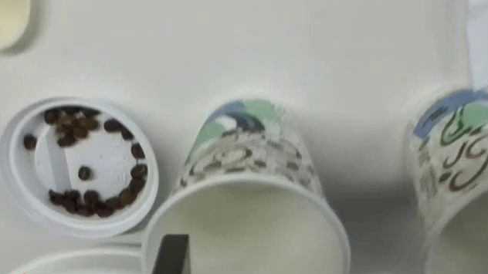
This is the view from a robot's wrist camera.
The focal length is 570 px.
Can you estimate how wide the white lid at (10, 156) actually is in mm? Roughly is fine. Digits only. 94
